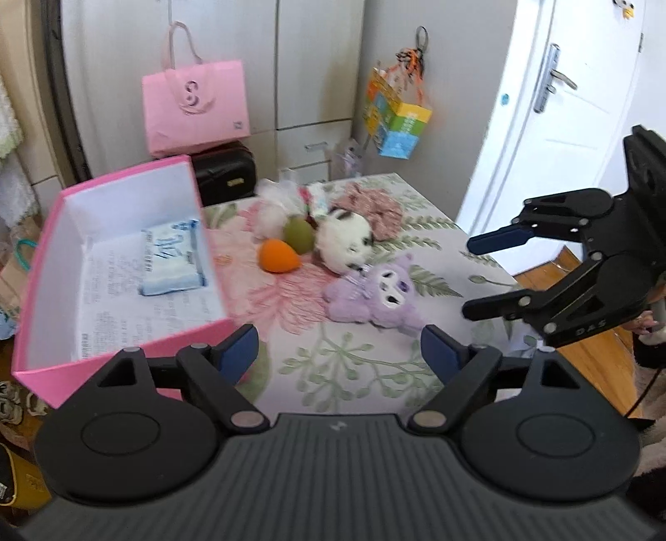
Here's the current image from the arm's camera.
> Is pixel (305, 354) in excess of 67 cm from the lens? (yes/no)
no
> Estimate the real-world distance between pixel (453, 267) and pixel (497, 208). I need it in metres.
Roughly 0.639 m.
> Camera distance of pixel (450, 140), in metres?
Its depth is about 0.813 m.
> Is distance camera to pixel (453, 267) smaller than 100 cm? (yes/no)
yes
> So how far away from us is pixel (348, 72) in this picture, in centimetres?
108.0 cm, roughly.
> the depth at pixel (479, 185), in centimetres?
Depth: 81.8 cm.
